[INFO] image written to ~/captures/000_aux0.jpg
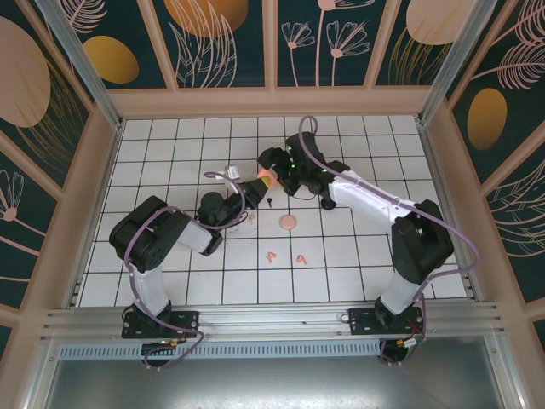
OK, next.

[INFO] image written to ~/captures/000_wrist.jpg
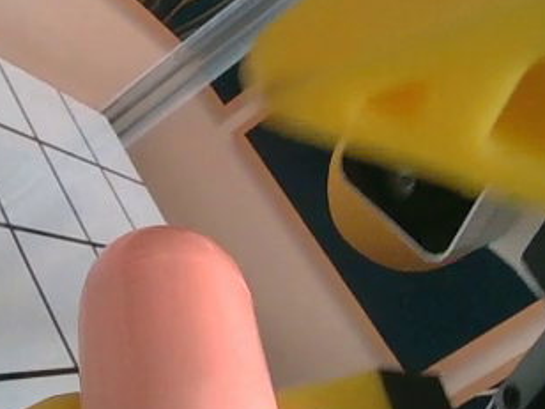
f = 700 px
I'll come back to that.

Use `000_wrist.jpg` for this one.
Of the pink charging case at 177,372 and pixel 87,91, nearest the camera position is the pink charging case at 177,372.
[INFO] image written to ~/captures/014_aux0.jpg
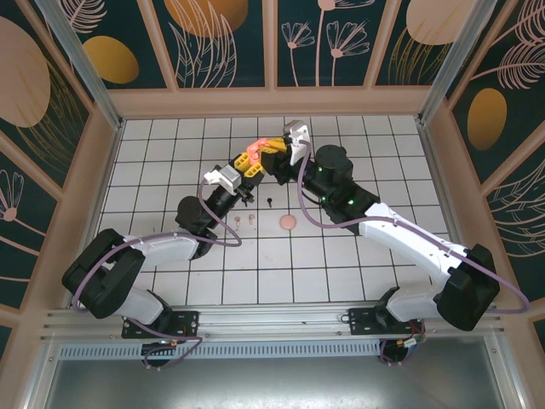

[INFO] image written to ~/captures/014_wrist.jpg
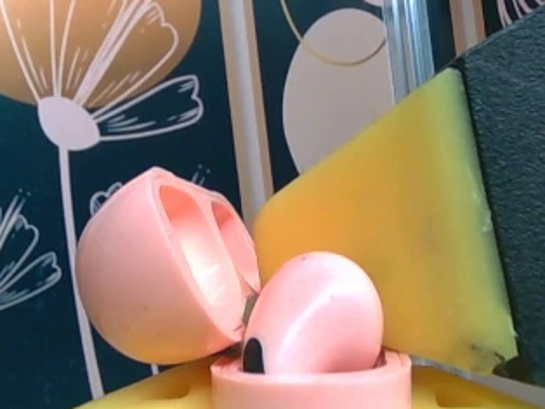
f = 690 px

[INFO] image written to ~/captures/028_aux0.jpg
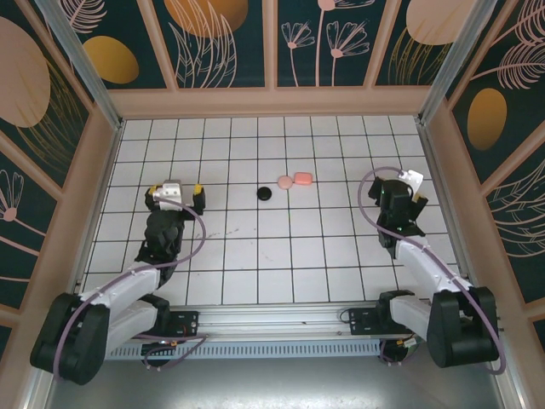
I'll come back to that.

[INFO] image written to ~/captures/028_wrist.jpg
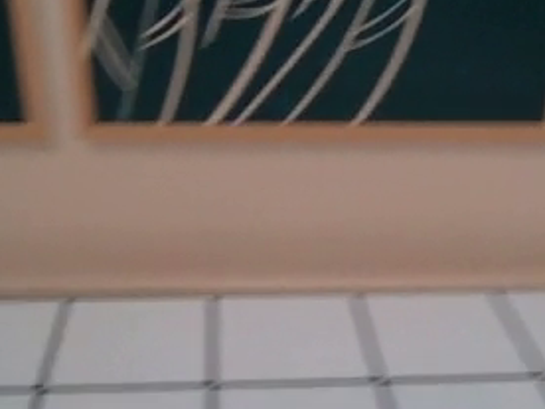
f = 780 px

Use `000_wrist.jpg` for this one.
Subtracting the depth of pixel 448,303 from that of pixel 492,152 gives -63.5cm.
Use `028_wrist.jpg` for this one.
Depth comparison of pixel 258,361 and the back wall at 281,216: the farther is the back wall at 281,216.
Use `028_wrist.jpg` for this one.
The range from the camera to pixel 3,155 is 53.1cm.
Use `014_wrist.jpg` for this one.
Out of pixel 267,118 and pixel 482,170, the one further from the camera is pixel 267,118.
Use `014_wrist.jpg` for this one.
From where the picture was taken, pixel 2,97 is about 54.2cm away.
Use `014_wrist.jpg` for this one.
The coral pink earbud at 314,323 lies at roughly 7.5cm from the camera.
